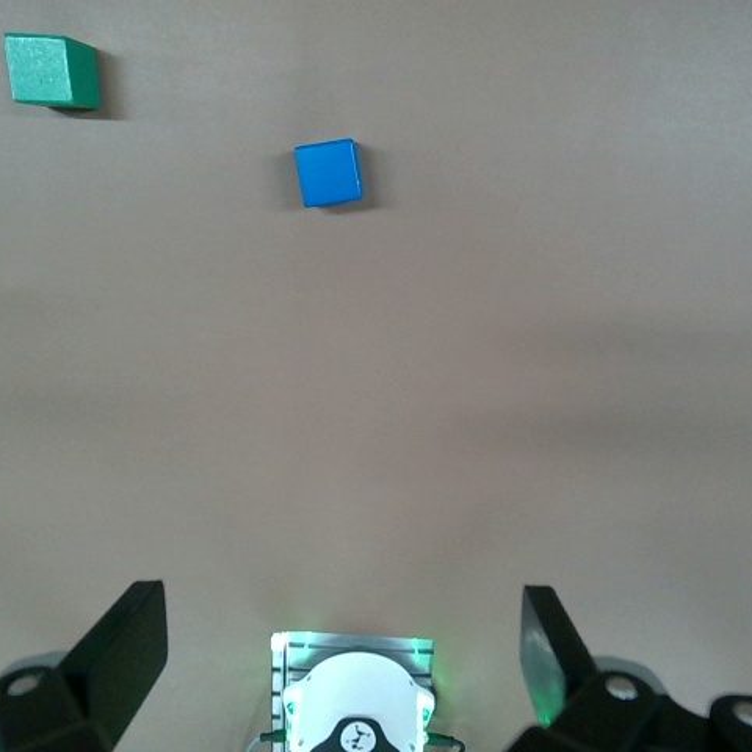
Need the left-right offset of the blue cube located at x=326, y=165 wrt the fingertips.
(1) right: 4.0 cm (2) left: 4.0 cm
(2)
How far must the jaws travel forward to reach the level of the blue cube located at x=326, y=165?
(1) 19.6 cm (2) 37.1 cm (3) 70.0 cm
(2)
In the gripper's own coordinates, how far up or down is the blue cube located at x=326, y=165 from its approach axis?
(1) up: 19.8 cm (2) down: 19.8 cm
(1)
